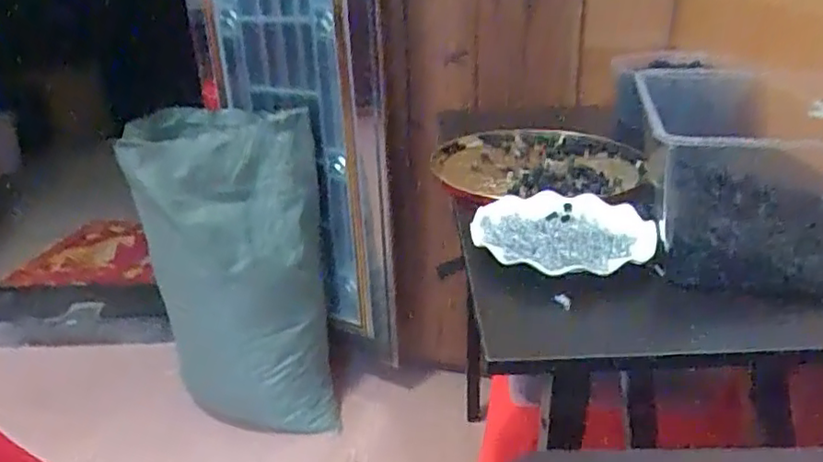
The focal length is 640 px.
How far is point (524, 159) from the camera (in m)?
0.917
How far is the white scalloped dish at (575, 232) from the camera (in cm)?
66.8
